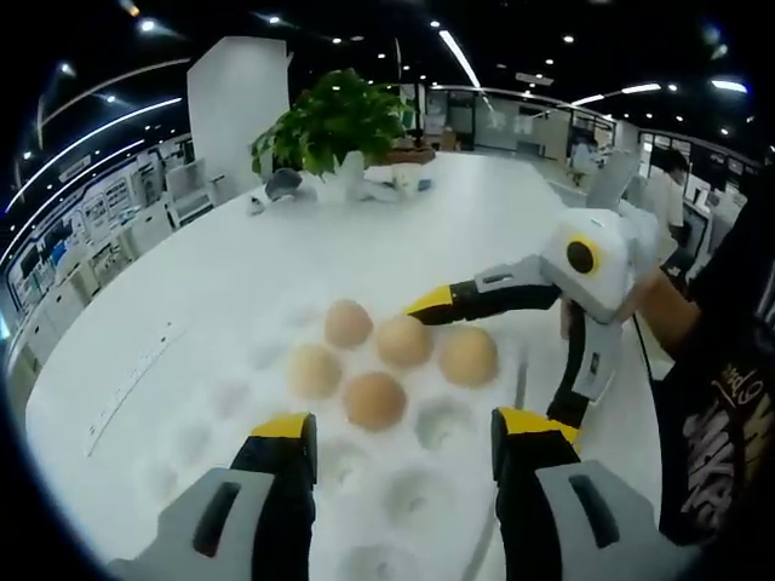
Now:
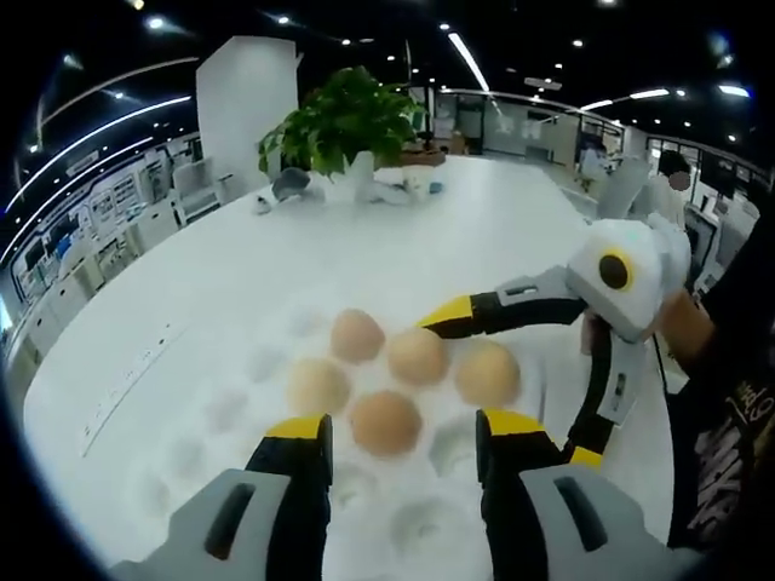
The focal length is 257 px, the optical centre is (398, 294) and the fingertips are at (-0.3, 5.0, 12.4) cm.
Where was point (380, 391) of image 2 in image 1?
[370, 373]
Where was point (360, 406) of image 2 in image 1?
[352, 387]
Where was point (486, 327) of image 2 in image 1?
[466, 314]
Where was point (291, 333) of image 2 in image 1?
[287, 325]
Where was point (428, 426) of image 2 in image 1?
[412, 403]
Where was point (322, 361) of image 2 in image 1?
[318, 347]
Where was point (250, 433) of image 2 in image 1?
[252, 418]
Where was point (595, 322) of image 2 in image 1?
[571, 307]
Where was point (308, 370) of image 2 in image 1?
[305, 357]
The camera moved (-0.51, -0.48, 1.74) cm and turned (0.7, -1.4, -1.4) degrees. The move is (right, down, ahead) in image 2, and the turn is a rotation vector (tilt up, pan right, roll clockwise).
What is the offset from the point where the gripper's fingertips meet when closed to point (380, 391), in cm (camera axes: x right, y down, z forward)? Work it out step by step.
In image 1: (370, 373)
Lens distortion: too large to triangulate
Estimated depth ≈ 14.5 cm
Right of the camera ≈ -1.0 cm
Down from the camera ≈ 5.8 cm
From the fingertips = (right, down, depth) − fingertips = (-1.0, 5.8, 14.5) − (-0.3, 5.0, 12.4) = (-0.7, 0.8, 2.1) cm
Between the fingers? no
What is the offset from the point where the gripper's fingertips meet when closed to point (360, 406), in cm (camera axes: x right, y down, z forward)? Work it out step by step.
In image 1: (352, 387)
Lens distortion: too large to triangulate
Estimated depth ≈ 13.8 cm
Right of the camera ≈ -2.2 cm
Down from the camera ≈ 6.4 cm
From the fingertips = (right, down, depth) − fingertips = (-2.2, 6.4, 13.8) − (-0.3, 5.0, 12.4) = (-1.9, 1.4, 1.4) cm
Between the fingers? maybe
